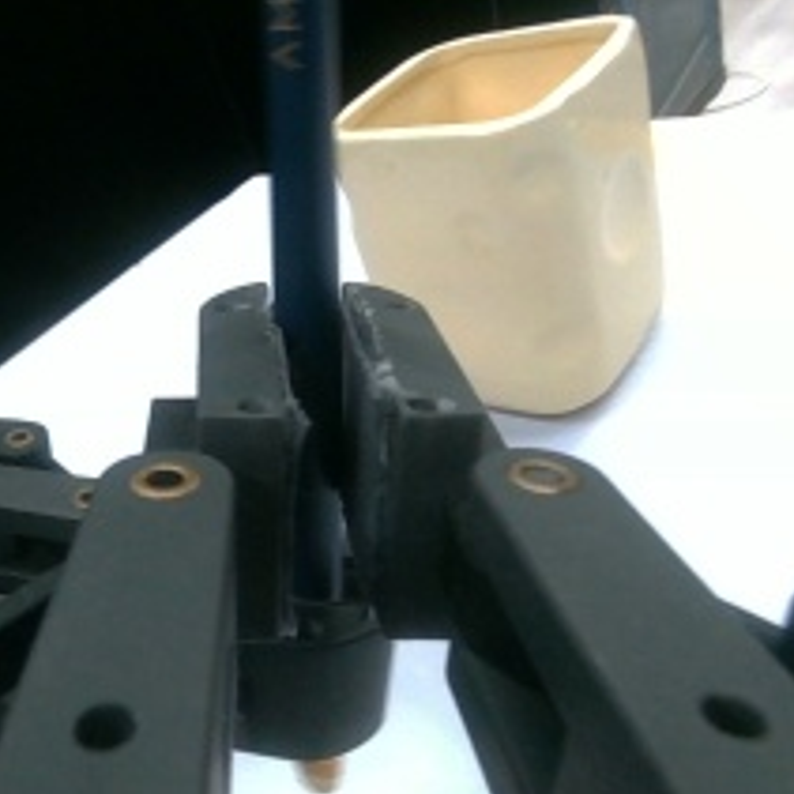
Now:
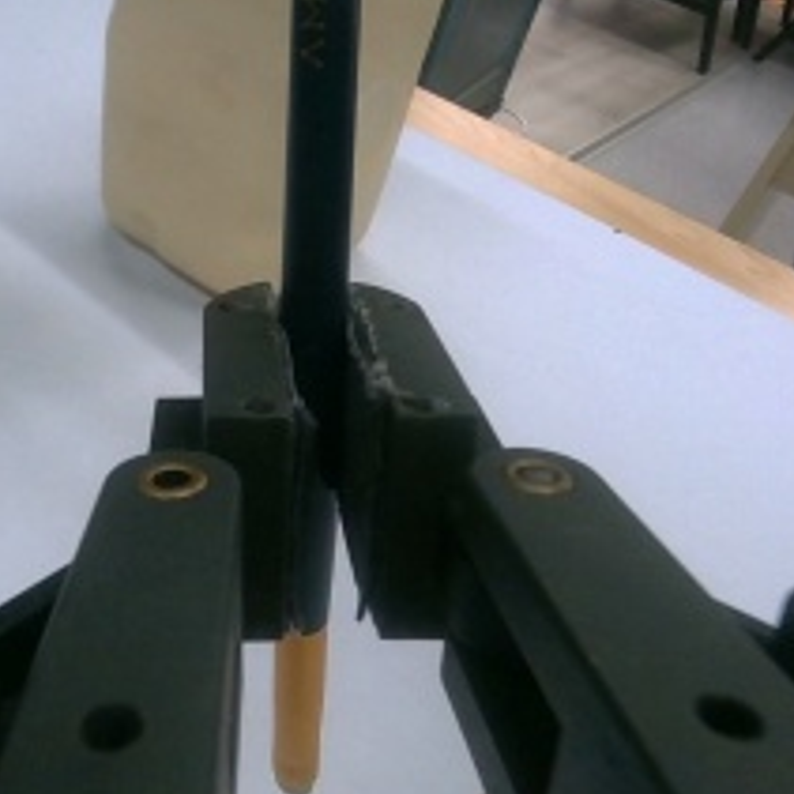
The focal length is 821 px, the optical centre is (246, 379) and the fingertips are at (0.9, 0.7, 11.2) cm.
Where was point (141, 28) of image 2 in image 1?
[382, 222]
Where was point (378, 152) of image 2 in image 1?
[645, 220]
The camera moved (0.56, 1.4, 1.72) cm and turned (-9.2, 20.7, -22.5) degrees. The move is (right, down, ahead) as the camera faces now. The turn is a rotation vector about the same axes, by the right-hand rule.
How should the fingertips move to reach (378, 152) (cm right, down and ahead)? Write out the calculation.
Match in image 1: (645, 220)
Lens distortion: small
Corrected for the turn = (645, 220) rotated by (9.2, -20.7, 22.5) degrees = (385, 205)
Shift in y = 205 - 152 = 53 px
Pixels from centre = 205 - 379 = -174 px
Depth = (focal length * move down - pixels from centre * move ahead) / shift = (821 * 1.4 - (-174) * 1.72) / 53 = (1149.4 - (-299.28)) / 53 = 1448.68 / 53 = 27.3 cm
Right of the camera = (x - centre x) * depth / focal length = (378 - 246) * 27.3 / 821 = 4.4 cm
Down from the camera = (y - centre y) * depth / focal length = (152 - 379) * 27.3 / 821 = -7.5 cm
Offset = (right, down, depth) - fingertips = (4.4, -7.5, 27.3) - (0.9, 0.7, 11.2) = (3.5, -8.2, 16.1) cm
Is that point where the fingertips would close? no
